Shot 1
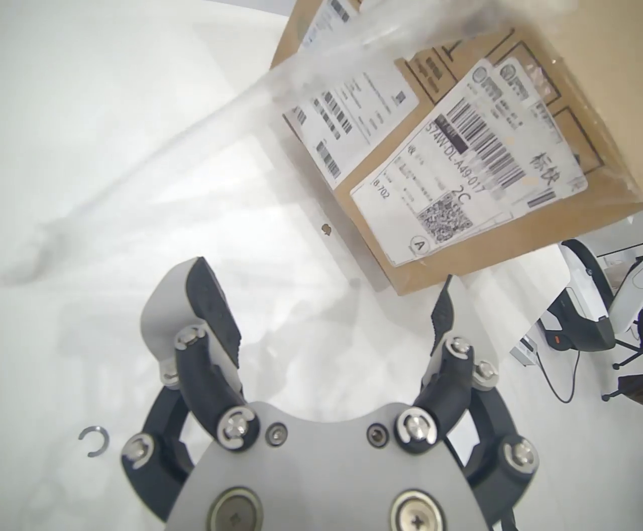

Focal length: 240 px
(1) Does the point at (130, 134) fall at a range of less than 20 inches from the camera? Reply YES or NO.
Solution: YES.
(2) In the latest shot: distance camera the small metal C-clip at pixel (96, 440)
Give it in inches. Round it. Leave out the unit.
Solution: 5
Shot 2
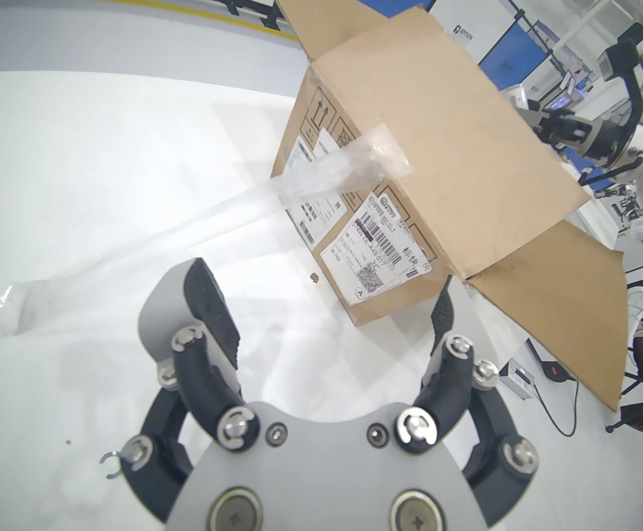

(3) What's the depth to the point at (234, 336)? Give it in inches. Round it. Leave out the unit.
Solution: 4
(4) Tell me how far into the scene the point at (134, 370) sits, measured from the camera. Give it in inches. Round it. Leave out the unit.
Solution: 8
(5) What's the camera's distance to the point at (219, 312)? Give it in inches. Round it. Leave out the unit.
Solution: 4
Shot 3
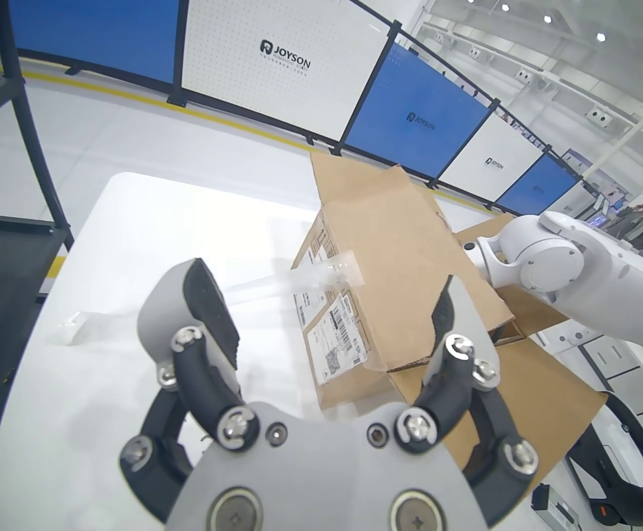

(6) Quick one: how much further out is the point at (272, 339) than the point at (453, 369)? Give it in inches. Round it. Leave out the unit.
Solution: 11
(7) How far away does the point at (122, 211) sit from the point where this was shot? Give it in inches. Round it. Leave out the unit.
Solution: 15
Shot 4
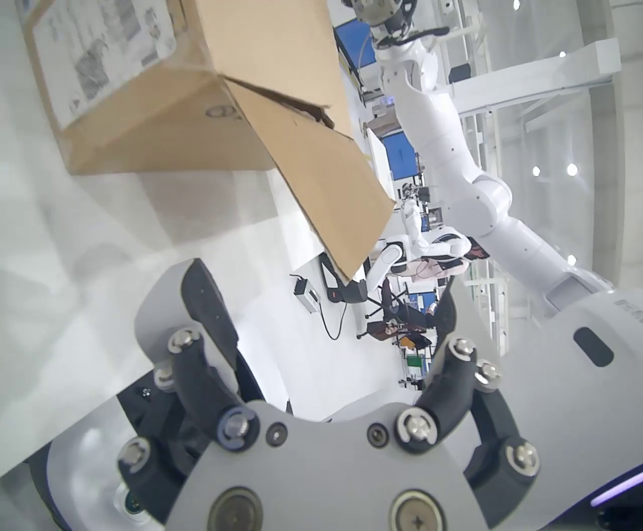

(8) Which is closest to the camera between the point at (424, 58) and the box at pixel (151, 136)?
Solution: box at pixel (151, 136)
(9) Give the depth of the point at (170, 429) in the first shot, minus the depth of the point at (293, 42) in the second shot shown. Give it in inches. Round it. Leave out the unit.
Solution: -69
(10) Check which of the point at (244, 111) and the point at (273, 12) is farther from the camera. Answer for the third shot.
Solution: point at (244, 111)
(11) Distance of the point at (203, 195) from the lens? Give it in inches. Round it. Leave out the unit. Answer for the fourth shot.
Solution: 11
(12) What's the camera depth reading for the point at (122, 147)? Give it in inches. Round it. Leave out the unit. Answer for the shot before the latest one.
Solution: 51
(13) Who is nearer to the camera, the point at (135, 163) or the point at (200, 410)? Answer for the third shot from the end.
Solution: point at (200, 410)
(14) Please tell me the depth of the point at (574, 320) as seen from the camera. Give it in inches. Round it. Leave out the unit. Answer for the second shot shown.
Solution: 6
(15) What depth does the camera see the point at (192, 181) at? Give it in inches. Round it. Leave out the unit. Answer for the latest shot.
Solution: 11
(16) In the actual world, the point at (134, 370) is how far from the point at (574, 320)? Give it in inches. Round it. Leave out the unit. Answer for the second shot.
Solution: 14
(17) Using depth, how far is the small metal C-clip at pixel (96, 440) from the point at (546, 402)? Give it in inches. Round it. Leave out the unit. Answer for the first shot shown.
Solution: 81
